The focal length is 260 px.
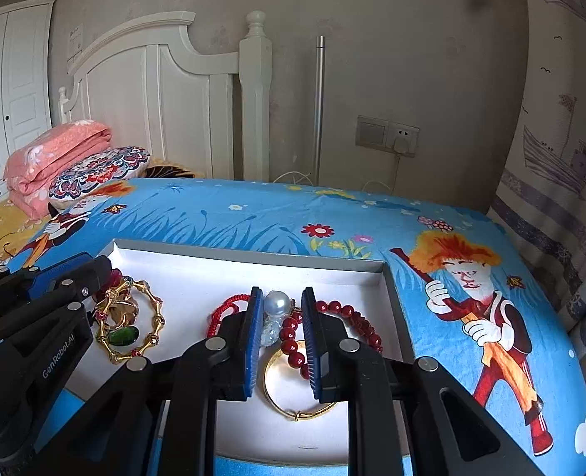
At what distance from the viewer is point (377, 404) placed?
0.169 ft

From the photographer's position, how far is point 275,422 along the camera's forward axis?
134 mm

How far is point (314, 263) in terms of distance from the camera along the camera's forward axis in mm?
233

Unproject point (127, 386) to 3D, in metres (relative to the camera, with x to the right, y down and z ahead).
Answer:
(-0.045, 0.041, 0.051)

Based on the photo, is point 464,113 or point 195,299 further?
point 464,113

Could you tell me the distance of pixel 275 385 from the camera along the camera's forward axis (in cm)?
15.6

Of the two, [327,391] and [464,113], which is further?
[464,113]

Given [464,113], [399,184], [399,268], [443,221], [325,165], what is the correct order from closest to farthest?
1. [399,268]
2. [443,221]
3. [464,113]
4. [399,184]
5. [325,165]

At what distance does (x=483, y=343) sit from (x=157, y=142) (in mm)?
1099

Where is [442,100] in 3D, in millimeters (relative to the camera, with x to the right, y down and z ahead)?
(405, -363, 529)

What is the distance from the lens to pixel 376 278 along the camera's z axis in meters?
0.232

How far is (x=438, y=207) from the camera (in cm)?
41.5

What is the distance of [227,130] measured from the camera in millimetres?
745

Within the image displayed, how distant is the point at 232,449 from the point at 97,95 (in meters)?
1.450

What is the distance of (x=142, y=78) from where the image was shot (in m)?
0.732

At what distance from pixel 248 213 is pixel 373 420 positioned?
332mm

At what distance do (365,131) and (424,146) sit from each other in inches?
6.81

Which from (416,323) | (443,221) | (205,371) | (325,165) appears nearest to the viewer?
(205,371)

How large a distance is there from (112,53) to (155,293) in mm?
1182

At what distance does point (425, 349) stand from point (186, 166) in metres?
0.926

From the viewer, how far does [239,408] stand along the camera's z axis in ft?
0.461

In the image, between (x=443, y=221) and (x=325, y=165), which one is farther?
(x=325, y=165)

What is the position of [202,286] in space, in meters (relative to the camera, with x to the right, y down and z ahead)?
(-0.083, 0.046, 0.226)
